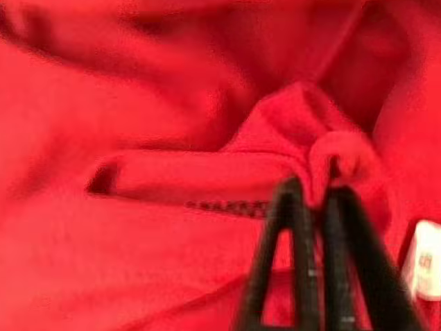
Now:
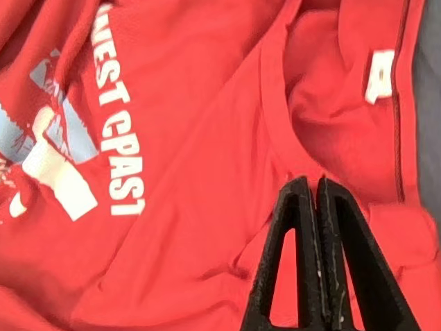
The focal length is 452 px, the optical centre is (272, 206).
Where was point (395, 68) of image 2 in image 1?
out of view
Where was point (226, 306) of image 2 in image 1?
out of view
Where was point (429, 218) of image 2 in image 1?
out of view
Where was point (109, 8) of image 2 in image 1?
out of view
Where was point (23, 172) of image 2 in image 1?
out of view
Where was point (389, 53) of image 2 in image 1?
out of view
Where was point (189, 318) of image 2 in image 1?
out of view
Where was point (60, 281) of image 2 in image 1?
out of view
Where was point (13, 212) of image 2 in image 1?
out of view
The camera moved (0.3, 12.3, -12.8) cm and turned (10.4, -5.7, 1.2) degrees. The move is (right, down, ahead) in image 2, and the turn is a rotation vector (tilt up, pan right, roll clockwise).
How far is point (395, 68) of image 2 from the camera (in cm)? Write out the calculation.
Same point in image 1: out of view, so can't triangulate
Depth by eye ~ 26.1 cm
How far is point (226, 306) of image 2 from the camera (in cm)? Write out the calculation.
Same point in image 1: out of view, so can't triangulate
Depth by eye ~ 28.2 cm
